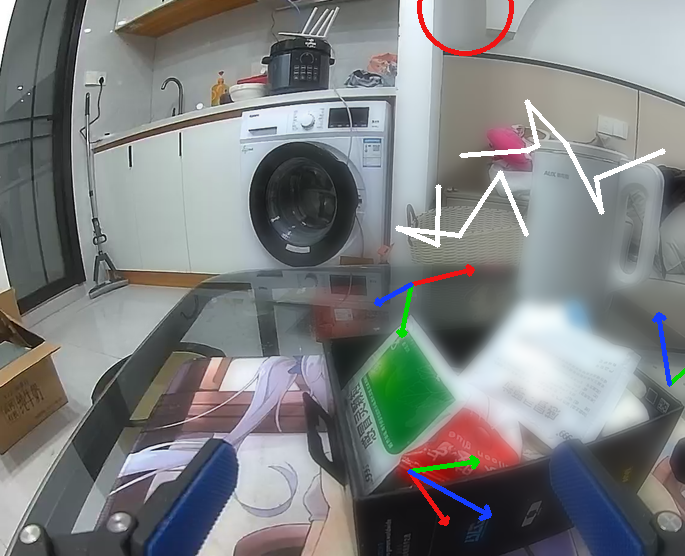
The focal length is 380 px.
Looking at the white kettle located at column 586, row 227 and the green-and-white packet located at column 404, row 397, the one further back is the white kettle.
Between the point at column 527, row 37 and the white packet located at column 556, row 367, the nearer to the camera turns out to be the white packet located at column 556, row 367.
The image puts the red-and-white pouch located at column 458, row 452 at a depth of 128 mm.
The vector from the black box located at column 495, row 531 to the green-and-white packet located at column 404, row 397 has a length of 77 mm.
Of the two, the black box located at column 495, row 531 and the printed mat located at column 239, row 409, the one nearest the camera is the black box.
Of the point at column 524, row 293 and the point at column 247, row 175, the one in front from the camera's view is the point at column 524, row 293.
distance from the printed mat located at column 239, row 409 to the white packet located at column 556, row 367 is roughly 222 mm
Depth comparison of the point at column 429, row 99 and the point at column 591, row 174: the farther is the point at column 429, row 99.
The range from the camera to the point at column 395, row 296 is 497 mm.
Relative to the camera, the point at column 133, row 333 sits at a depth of 1441 mm.
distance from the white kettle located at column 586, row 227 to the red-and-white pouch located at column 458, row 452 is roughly 390 mm
